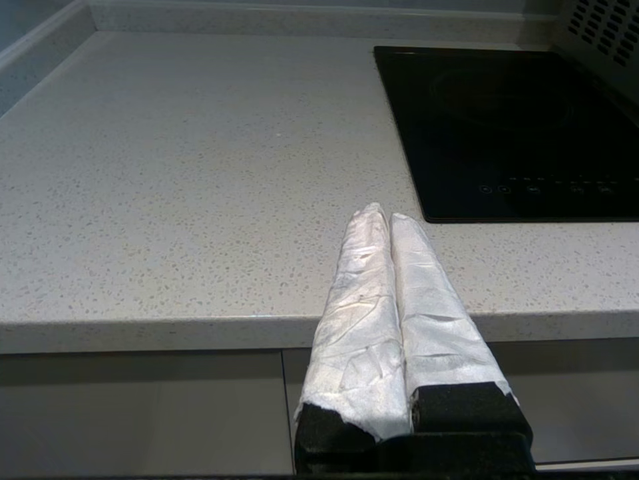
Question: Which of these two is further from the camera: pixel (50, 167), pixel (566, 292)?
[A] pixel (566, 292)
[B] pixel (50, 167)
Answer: B

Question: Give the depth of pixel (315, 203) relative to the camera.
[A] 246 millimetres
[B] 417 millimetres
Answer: B

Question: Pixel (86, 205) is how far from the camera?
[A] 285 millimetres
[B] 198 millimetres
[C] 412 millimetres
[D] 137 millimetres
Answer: C

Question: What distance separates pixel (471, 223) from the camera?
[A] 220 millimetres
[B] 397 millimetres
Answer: B

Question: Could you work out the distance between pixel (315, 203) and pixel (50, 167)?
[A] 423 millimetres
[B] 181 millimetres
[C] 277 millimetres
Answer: C

